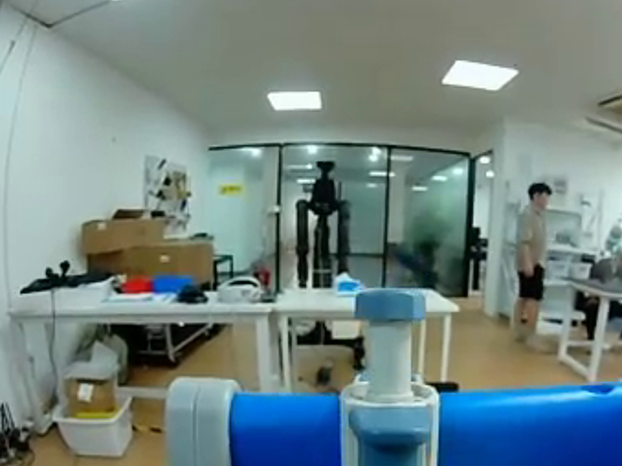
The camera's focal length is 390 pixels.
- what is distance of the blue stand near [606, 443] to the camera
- Approx. 94mm
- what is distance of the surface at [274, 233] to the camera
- Approx. 5824mm
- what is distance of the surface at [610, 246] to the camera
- Approx. 2267mm
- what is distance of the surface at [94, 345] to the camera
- Approx. 2311mm
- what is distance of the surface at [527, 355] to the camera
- Approx. 2926mm
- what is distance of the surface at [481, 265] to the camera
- Approx. 5401mm
